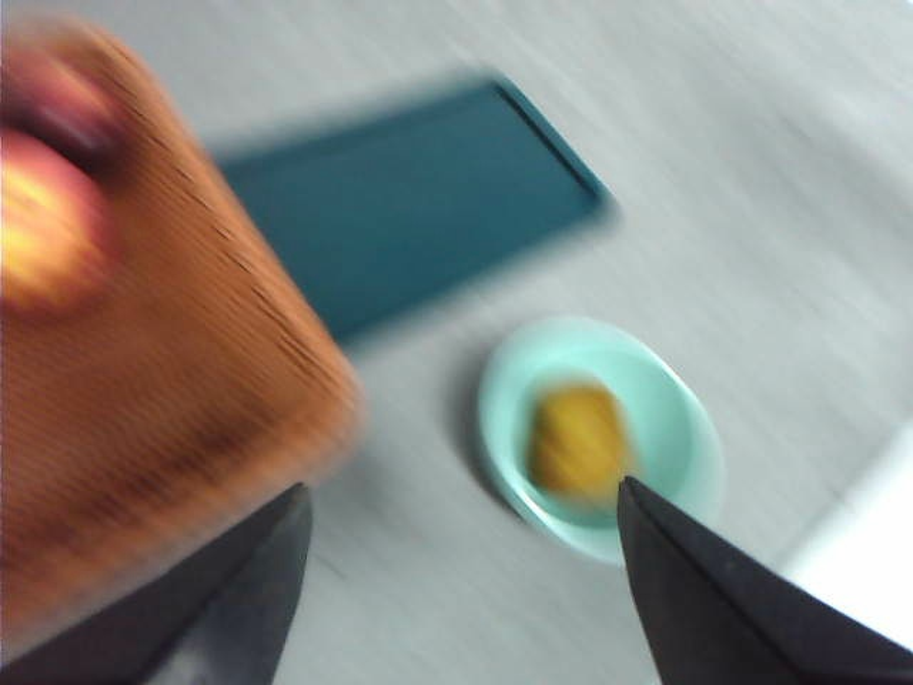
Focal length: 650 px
The Euclidean distance from the gripper fingertips to the bowl at (676, 413) is 258 millimetres.
